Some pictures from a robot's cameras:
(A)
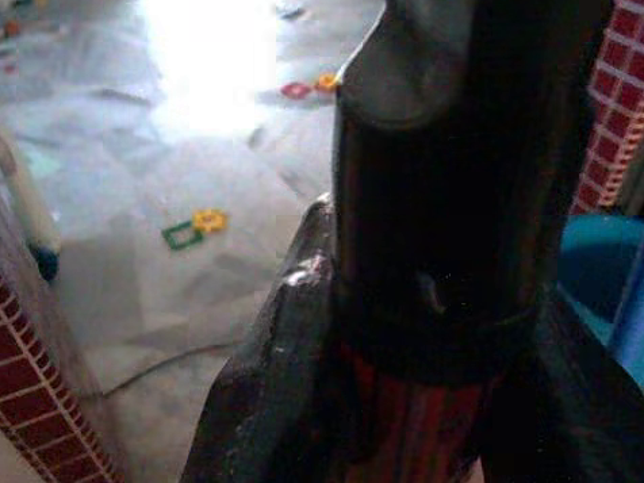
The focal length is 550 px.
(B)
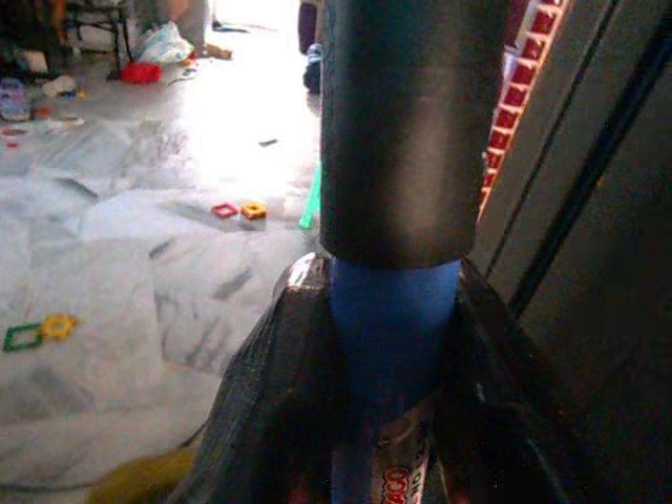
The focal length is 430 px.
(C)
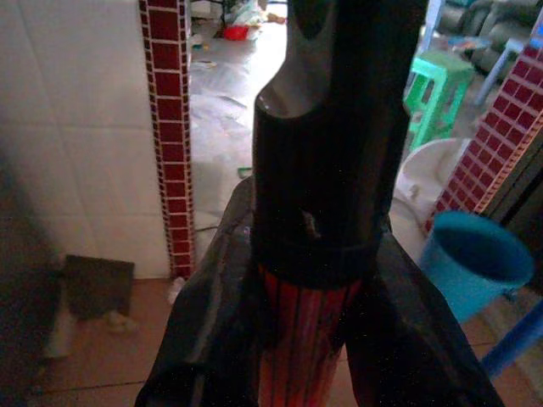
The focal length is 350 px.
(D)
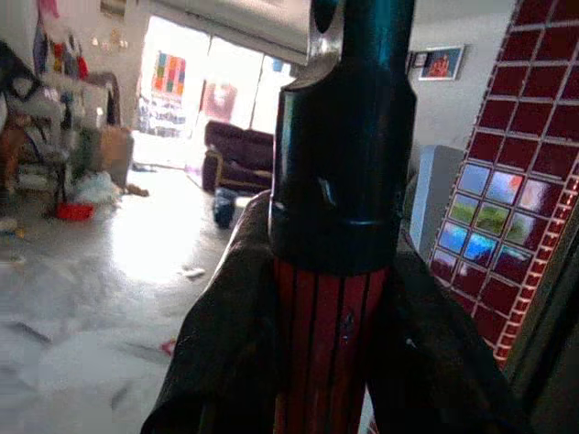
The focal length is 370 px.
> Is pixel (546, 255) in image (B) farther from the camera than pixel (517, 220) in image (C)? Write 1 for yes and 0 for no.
0
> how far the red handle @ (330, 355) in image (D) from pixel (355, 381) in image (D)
0.9 cm
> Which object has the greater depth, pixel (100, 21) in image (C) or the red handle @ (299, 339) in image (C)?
pixel (100, 21) in image (C)
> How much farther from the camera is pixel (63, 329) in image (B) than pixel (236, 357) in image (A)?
94.1 cm
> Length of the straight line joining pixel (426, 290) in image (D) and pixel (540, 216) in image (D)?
56.1 cm
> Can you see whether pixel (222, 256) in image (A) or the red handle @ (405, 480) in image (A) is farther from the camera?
pixel (222, 256) in image (A)
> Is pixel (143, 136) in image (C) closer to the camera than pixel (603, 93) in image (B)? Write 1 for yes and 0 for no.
0
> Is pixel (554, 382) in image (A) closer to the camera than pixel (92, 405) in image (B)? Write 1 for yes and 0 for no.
1
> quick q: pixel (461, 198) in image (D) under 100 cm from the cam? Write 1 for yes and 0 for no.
1
